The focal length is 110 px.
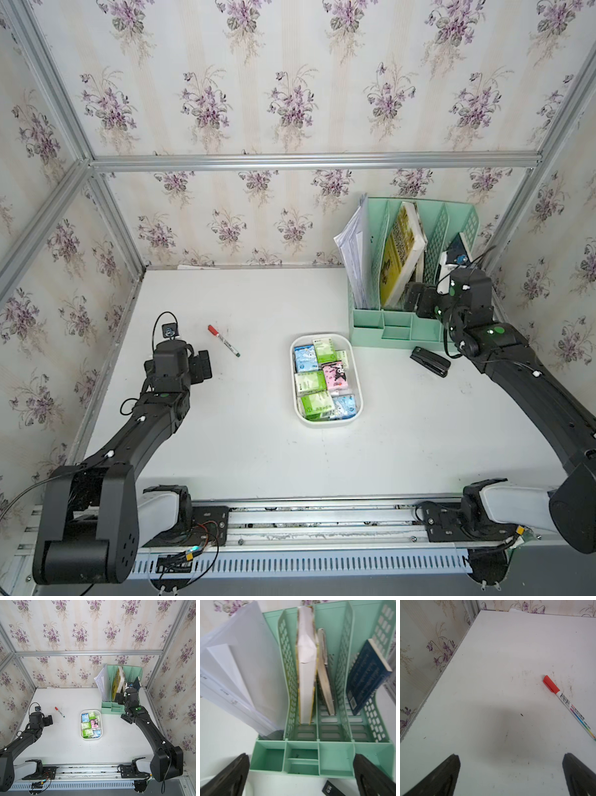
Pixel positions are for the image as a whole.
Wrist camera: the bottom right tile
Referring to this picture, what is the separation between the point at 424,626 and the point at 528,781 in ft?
1.28

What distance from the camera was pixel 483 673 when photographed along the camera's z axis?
10.67 inches

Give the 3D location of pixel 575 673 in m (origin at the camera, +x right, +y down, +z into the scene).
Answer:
(0.173, -0.051, 0.224)

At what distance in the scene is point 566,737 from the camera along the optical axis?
0.573 ft

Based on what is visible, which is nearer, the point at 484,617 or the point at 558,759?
the point at 558,759

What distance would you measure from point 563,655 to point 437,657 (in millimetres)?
351

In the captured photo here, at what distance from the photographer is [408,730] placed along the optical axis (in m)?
0.24

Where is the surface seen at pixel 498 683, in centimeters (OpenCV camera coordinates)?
(0.3, -3.1, 25.0)

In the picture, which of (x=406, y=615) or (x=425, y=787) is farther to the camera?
(x=406, y=615)

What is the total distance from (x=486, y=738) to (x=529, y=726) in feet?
0.26

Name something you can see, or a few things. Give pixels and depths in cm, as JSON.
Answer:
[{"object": "red-capped marker pen", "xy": [572, 708], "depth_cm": 18.6}]

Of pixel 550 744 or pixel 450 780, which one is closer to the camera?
pixel 450 780

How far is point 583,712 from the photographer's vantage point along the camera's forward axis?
7.31 inches

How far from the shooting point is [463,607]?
40.5cm

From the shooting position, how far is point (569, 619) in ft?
1.01

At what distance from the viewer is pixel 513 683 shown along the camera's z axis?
9.54 inches

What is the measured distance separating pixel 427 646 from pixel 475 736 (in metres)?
0.26

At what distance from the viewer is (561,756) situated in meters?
0.17
